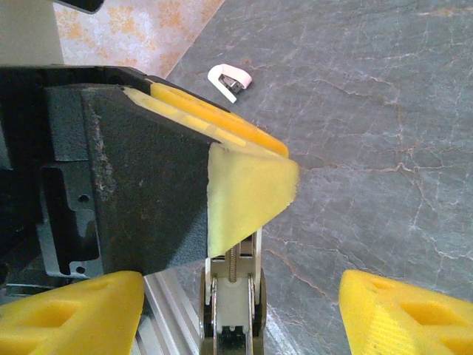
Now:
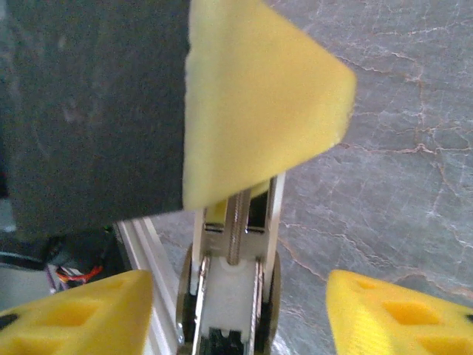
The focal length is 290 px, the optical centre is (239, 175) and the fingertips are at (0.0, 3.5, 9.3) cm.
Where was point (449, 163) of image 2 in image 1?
[426, 180]
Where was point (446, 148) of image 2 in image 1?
[422, 166]
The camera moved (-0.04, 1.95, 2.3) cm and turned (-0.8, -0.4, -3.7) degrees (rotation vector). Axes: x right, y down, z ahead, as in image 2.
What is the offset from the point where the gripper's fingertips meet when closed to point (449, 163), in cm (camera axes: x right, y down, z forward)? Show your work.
Same point in image 1: (426, 180)
Lens distortion: small
Corrected for the turn = (426, 180) rotated by (0.8, 0.4, 3.7) degrees = (428, 188)
Shift in y = 188 − 163 = 25 px
Pixels from centre = 188 − 175 = 13 px
Depth = (focal length × move down − pixels from centre × move ahead) ÷ shift = (290 × 1.95 − 13 × 2.3) ÷ 25 = (565.5 − 29.9) ÷ 25 = 535.6 ÷ 25 = 21.4 cm
Right of the camera ≈ 15.7 cm
Down from the camera ≈ -0.9 cm
From the fingertips = (right, down, depth) − fingertips = (15.7, -0.9, 21.4) − (0.0, 3.5, 9.3) = (15.7, -4.4, 12.1) cm
If I closed now, would that point be between the fingertips? no
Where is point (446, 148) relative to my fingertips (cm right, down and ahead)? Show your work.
Same point in image 1: (422, 166)
Lens distortion: small
Corrected for the turn = (422, 166) rotated by (0.8, 0.4, 3.7) degrees = (425, 174)
Shift in y = 174 − 148 = 26 px
Pixels from centre = 174 − 175 = -1 px
Depth = (focal length × move down − pixels from centre × move ahead) ÷ shift = (290 × 1.95 − (-1) × 2.3) ÷ 26 = (565.5 − (-2.3)) ÷ 26 = 567.8 ÷ 26 = 21.8 cm
Right of the camera = (x − centre x) × depth ÷ focal length = (446 − 239) × 21.8 ÷ 290 = 15.6 cm
Down from the camera = (y − centre y) × depth ÷ focal length = (148 − 175) × 21.8 ÷ 290 = -2.0 cm
From the fingertips = (right, down, depth) − fingertips = (15.6, -2.0, 21.8) − (0.0, 3.5, 9.3) = (15.6, -5.5, 12.5) cm
If I closed now, would that point be between the fingertips? no
